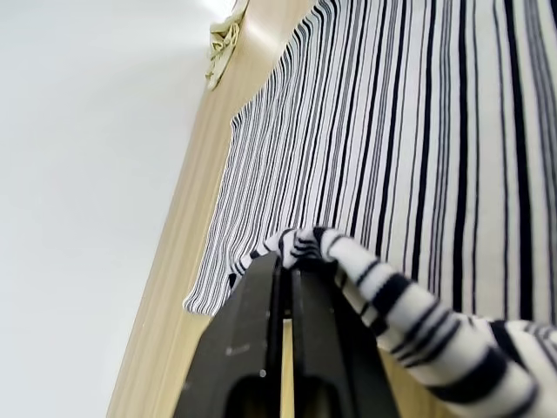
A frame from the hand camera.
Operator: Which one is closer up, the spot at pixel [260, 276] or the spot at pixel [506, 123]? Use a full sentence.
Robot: In the depth comparison of the spot at pixel [260, 276] and the spot at pixel [506, 123], the closer one is the spot at pixel [260, 276].
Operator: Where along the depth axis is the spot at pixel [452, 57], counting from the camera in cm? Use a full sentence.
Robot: In this image, the depth of the spot at pixel [452, 57] is roughly 14.1 cm.
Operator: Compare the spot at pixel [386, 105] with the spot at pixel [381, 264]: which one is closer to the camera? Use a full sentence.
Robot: Between the spot at pixel [386, 105] and the spot at pixel [381, 264], the one more in the foreground is the spot at pixel [381, 264].
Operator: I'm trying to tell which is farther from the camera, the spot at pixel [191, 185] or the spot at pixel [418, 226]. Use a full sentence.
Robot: Between the spot at pixel [191, 185] and the spot at pixel [418, 226], the one lying at greater depth is the spot at pixel [191, 185].
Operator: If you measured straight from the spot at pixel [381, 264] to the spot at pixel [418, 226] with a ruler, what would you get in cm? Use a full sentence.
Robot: The actual distance between the spot at pixel [381, 264] and the spot at pixel [418, 226] is close to 7.5 cm.
